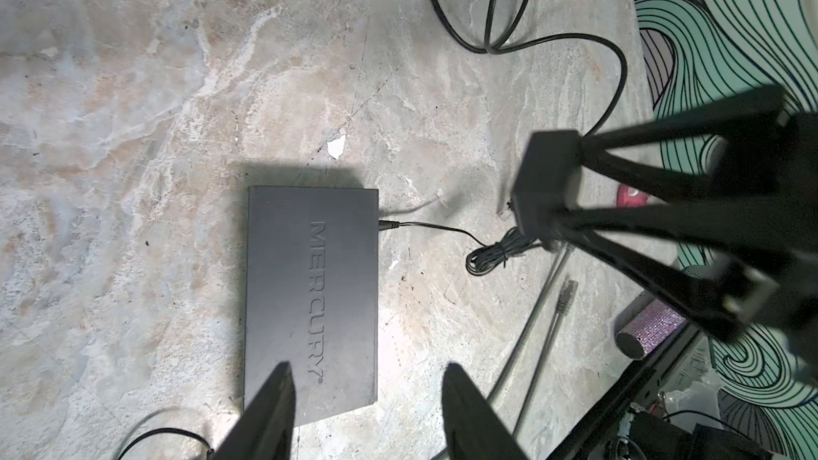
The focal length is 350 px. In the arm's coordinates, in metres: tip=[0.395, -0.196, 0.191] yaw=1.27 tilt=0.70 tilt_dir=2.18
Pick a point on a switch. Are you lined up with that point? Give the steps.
Switch: at (311, 300)
Spot straight below the gripper: (257, 276)
Offset right in the image ≈ 0.039 m
Offset up in the image ≈ -0.020 m
Image right, in the arm's axes = (cos(yaw), sin(yaw)) = (cos(1.27), sin(1.27)) = (0.296, 0.955)
Image up, in the arm's axes = (-sin(yaw), cos(yaw)) = (-0.955, 0.296)
Move = offset right × image right + offset up × image up = 0.039 × (0.296, 0.955) + (-0.020) × (-0.955, 0.296) = (0.031, 0.031) m
New position = tip + move = (0.395, -0.196) + (0.031, 0.031) = (0.426, -0.165) m
Length of the move = √(0.031² + 0.031²) = 0.044 m
Lined up (within 0.02 m)? 0.044 ≥ 0.02, so no
